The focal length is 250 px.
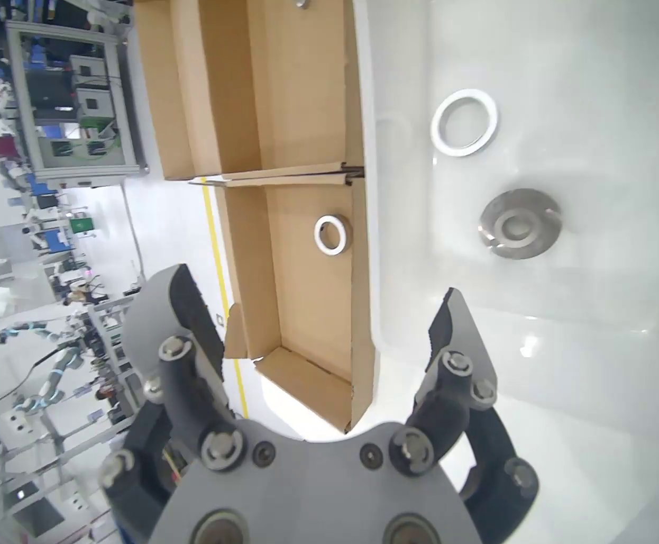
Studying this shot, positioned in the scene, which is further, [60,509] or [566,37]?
[60,509]

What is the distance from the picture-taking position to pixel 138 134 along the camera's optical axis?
7.543 feet

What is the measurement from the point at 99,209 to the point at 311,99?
18.380ft

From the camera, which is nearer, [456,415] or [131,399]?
[456,415]

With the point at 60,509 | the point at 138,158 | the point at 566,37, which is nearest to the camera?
the point at 566,37

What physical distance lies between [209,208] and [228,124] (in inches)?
67.75

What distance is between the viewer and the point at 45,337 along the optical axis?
2.736 meters

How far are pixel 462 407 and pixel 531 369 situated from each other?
0.727ft

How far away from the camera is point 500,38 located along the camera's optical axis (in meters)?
0.181

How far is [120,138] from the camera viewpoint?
215.7cm

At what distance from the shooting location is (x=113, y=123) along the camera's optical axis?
6.900 feet

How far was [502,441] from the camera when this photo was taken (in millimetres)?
75

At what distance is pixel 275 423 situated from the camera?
85.13 inches

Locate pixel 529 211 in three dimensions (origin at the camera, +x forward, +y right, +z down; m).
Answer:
(0.194, 0.152, -0.046)

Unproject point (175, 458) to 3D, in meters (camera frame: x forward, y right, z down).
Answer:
(2.781, -1.854, 2.241)

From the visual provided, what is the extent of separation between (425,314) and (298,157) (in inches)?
9.99

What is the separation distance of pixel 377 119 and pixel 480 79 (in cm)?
10.5

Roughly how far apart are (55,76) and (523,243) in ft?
12.435

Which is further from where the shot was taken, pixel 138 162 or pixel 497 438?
pixel 138 162

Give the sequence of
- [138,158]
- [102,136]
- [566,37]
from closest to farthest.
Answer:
1. [566,37]
2. [102,136]
3. [138,158]

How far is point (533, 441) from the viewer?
242mm

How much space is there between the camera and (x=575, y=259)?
19.2 cm

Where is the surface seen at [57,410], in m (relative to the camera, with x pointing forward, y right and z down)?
(3.110, -3.932, 1.997)
